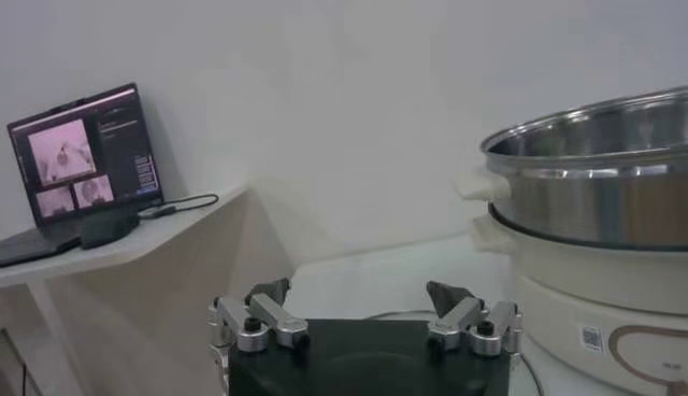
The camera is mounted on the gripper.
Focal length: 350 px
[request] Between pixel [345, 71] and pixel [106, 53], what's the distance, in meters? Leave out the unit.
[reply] 0.51
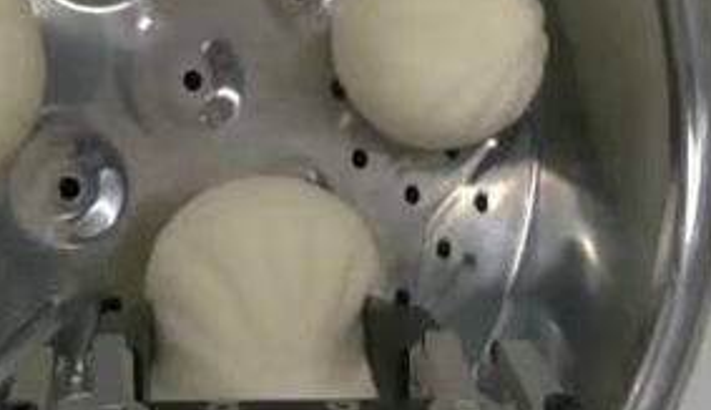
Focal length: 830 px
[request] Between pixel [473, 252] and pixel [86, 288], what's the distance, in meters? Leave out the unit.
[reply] 0.14
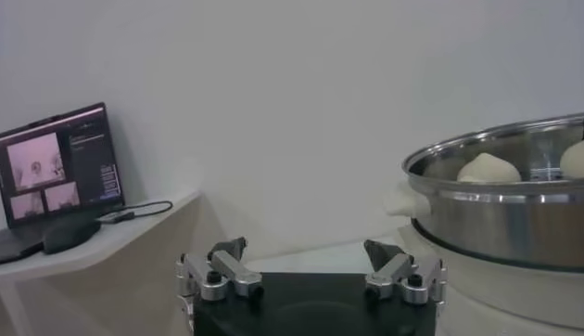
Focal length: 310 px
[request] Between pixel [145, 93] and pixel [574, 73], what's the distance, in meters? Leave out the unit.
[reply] 0.89
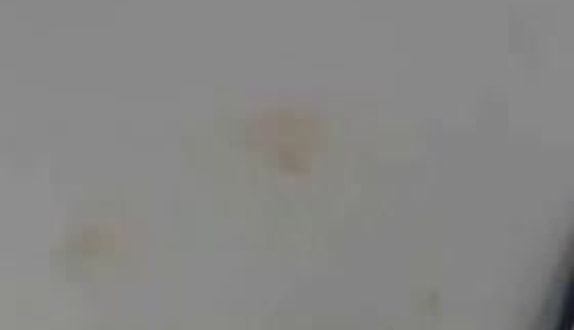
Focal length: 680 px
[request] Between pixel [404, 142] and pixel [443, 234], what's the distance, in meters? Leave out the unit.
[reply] 0.11
